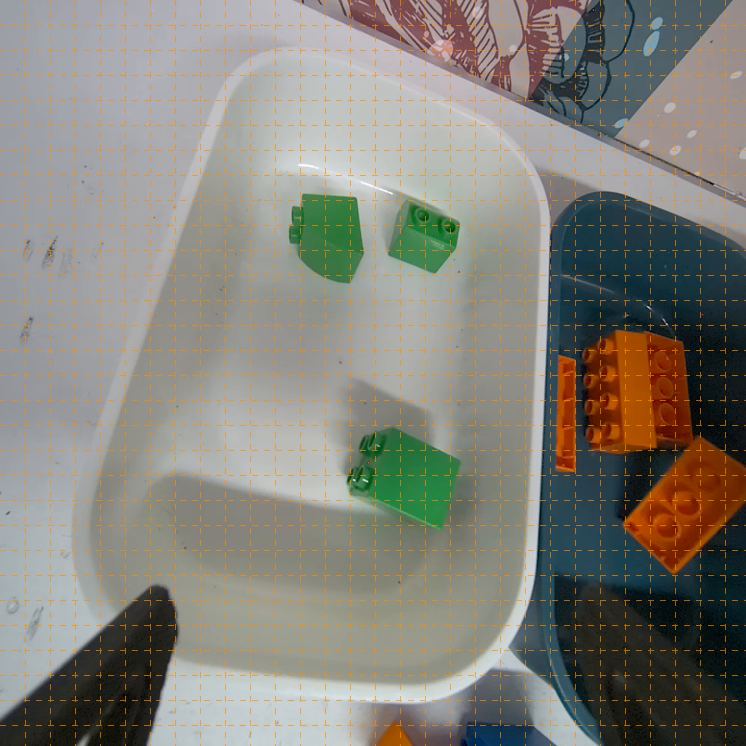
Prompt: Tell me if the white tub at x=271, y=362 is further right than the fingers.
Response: no

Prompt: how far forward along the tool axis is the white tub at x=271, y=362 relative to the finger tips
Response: About 135mm, forward only.

